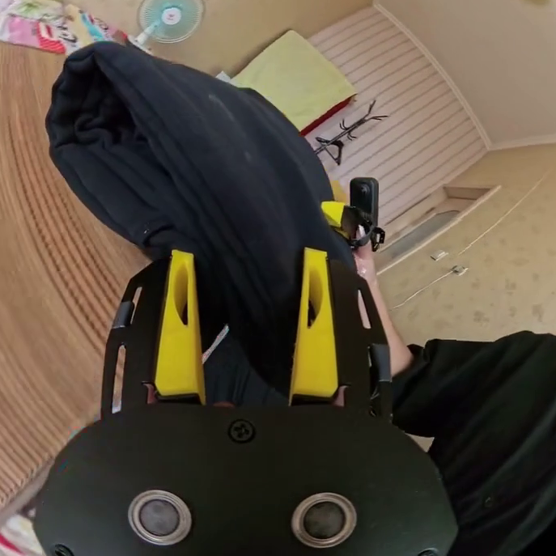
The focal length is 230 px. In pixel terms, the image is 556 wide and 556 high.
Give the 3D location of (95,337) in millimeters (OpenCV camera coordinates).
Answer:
(-299, 108, 300)

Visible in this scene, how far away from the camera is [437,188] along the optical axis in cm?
269.4

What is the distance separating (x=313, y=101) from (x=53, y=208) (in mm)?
3003

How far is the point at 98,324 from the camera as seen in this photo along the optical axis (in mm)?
314

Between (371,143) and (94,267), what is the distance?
3.385 metres

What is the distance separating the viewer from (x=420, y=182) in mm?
2746

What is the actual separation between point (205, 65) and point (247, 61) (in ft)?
2.233

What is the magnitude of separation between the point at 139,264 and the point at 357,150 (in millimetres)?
3202

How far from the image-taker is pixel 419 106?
230.5 cm

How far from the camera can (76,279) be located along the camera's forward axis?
0.305 metres

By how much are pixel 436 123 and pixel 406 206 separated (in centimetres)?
134.4

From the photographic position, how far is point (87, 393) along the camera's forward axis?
0.758ft

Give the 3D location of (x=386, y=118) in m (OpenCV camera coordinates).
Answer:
(1.564, -2.124, 2.484)

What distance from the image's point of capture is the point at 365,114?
99.09 inches

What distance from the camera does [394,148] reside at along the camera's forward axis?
2640 millimetres

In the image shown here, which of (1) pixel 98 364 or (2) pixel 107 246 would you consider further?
(2) pixel 107 246

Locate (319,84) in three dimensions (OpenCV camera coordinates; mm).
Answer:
(585, -2359, 2183)

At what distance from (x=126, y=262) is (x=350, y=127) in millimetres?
3240

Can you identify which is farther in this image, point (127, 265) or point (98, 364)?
point (127, 265)

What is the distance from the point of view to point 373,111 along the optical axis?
8.129 feet
